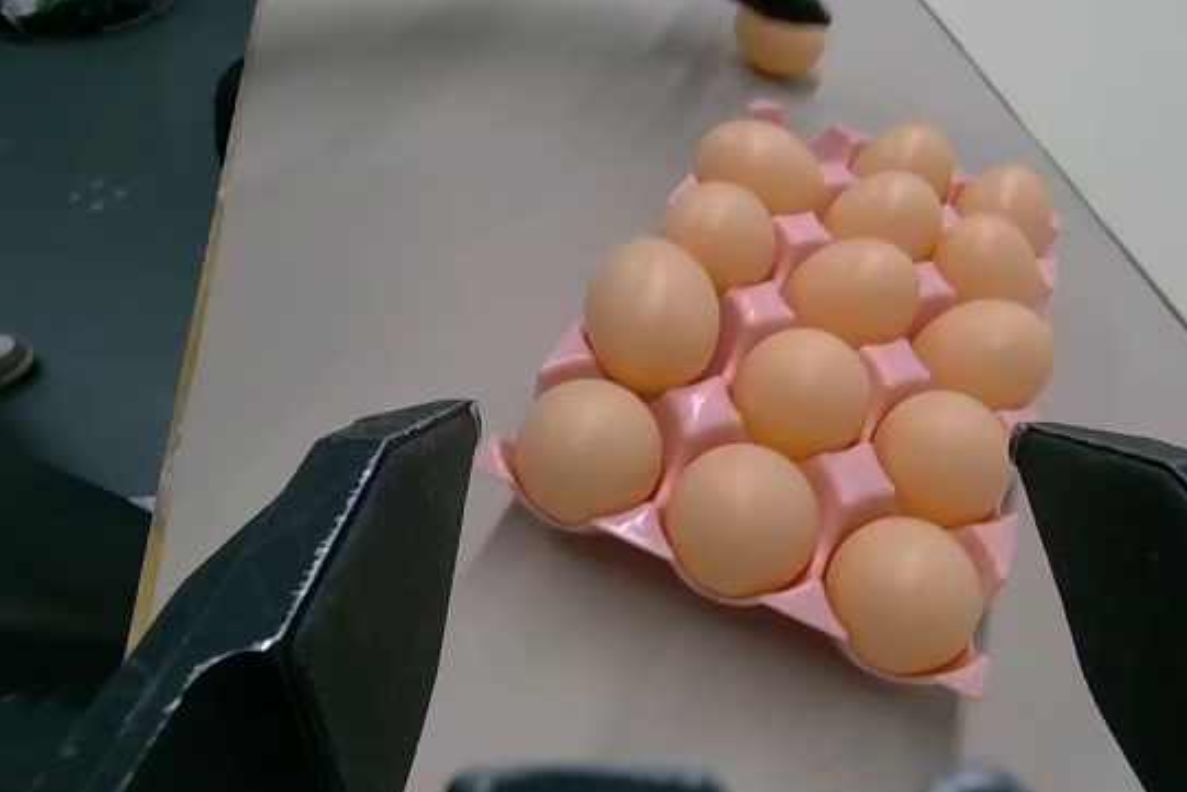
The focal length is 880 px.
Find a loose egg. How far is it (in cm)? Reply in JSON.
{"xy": [781, 40], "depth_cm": 42.9}
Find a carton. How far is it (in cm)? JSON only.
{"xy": [972, 676], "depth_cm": 21.4}
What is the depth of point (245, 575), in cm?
6.2
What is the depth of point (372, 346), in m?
0.282
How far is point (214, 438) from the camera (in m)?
0.247
